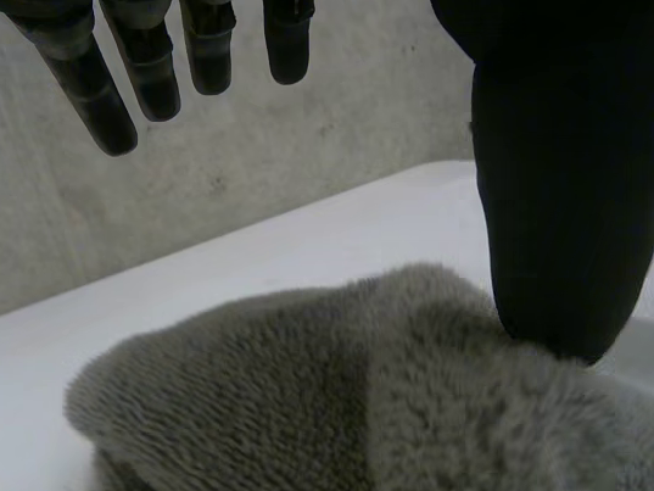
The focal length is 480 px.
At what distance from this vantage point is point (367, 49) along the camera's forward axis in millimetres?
758

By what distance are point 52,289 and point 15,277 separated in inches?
1.73

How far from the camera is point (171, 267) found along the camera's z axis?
60.4cm

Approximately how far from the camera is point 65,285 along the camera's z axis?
586 mm

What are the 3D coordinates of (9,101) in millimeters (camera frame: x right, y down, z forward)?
(-367, -166, 536)

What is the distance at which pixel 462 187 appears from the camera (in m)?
0.67

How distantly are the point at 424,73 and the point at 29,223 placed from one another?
2.093 ft

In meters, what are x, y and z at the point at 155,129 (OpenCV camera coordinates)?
(-0.225, -0.151, 0.618)

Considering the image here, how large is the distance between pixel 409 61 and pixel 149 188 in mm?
469

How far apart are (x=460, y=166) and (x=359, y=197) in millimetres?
174

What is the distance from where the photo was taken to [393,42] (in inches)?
30.71

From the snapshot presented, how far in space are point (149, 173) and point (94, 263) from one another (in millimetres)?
137

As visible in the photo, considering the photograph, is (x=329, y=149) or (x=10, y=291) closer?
(x=10, y=291)

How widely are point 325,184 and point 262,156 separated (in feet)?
0.37

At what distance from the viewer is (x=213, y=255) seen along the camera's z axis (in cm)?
61.9

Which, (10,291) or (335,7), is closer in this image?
(10,291)

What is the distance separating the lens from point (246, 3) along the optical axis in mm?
656

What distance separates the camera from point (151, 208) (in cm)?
62.7

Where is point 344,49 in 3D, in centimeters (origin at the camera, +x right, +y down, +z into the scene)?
(2.5, -29.8, 73.8)

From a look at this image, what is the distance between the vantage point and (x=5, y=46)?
52.8 centimetres

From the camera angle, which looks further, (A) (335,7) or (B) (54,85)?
(A) (335,7)
